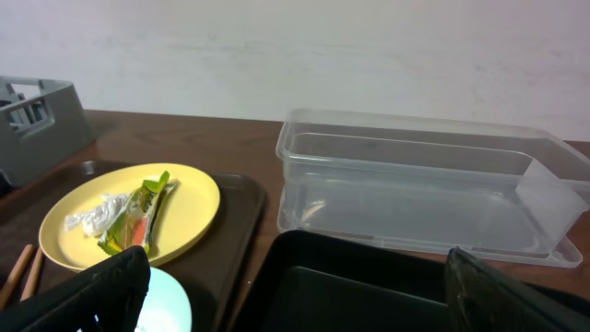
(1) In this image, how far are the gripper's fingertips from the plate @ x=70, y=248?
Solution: 31.1 centimetres
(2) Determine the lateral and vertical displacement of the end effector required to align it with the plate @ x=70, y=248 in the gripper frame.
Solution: left by 22.7 centimetres, then down by 13.2 centimetres
